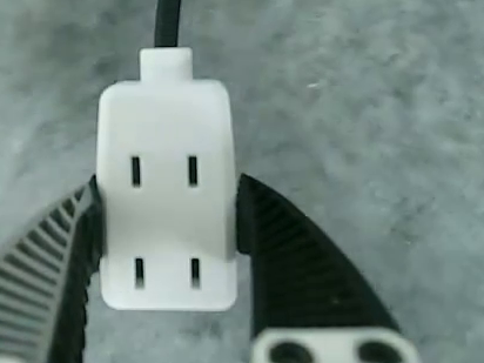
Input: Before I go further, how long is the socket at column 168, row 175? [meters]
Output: approximately 0.059m
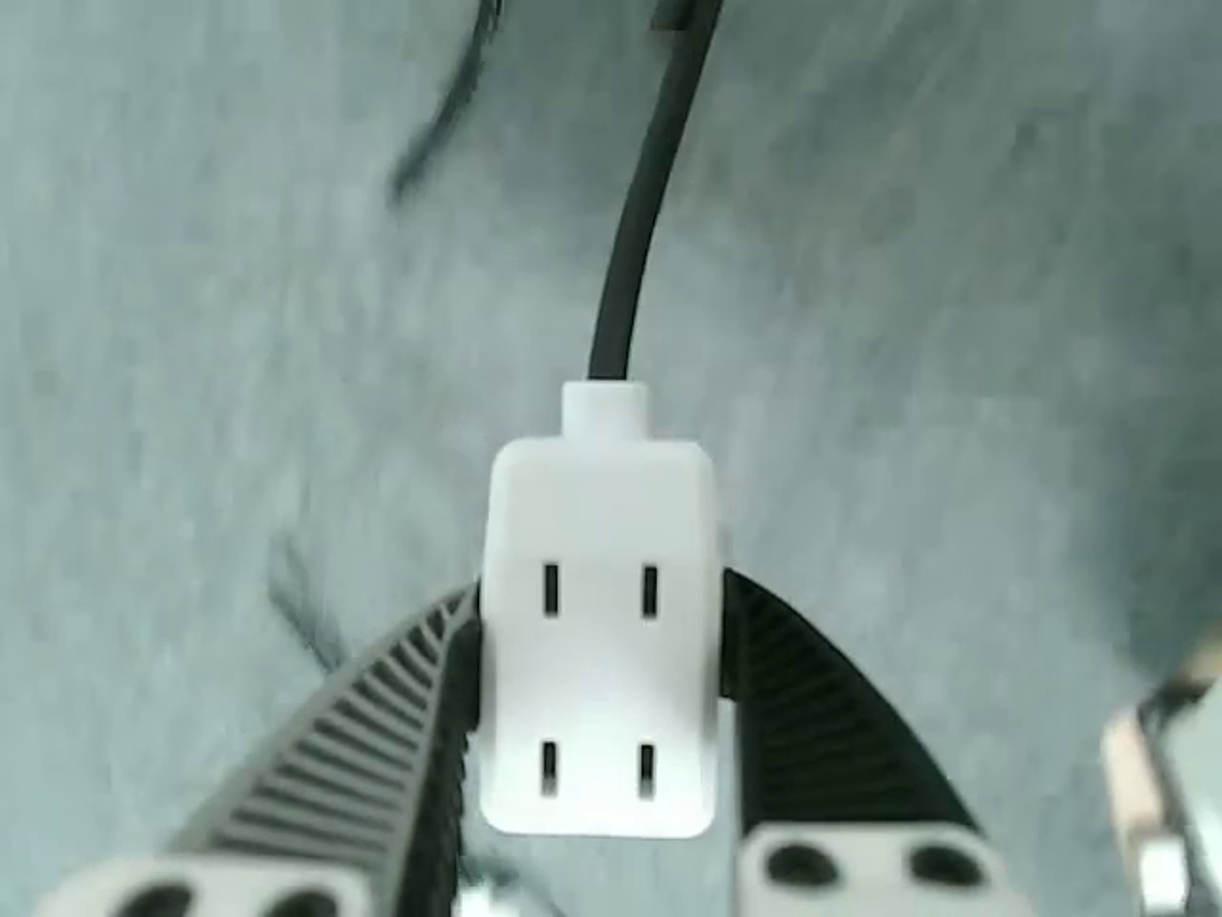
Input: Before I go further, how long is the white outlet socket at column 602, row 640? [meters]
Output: approximately 0.062m
